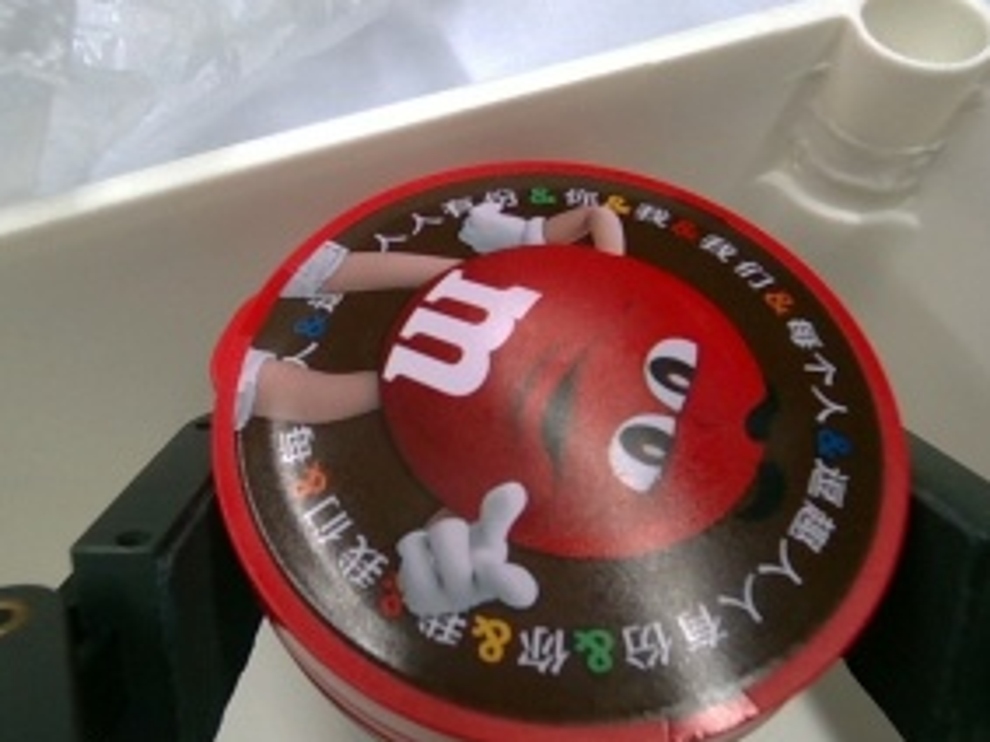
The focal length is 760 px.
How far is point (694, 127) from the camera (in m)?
0.106
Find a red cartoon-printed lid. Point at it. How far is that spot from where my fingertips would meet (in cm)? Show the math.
Where the fingertips would meet: at (520, 436), depth ≈ 11.2 cm
Red cartoon-printed lid: at (561, 477), depth ≈ 5.8 cm
Ahead = object depth - fingertip depth = 5.8 - 11.2 = -5.4 cm
Right of the fingertips ≈ -0.1 cm
Down from the fingertips ≈ 0.0 cm
Straight-line distance = √(ahead² + right² + down²) = √((-5.4)² + (-0.1)² + 0.0²) = 5.4 cm
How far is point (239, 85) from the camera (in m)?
0.212
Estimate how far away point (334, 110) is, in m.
0.208
